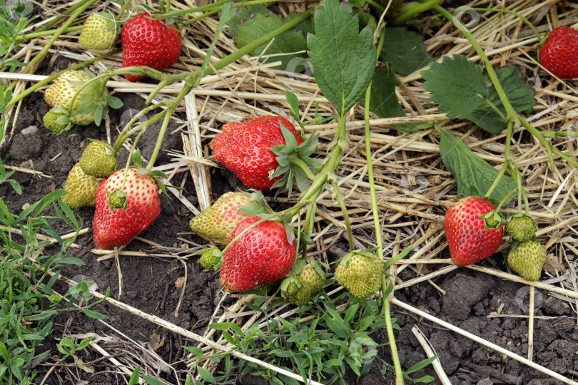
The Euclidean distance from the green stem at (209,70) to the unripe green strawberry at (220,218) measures 0.067m.
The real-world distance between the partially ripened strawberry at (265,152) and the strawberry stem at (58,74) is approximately 0.109m.
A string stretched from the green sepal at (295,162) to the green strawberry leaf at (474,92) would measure 0.096m.
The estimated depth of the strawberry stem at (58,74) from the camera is 0.315m.
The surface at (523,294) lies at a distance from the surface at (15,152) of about 0.236m.
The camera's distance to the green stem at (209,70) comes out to 0.298m.
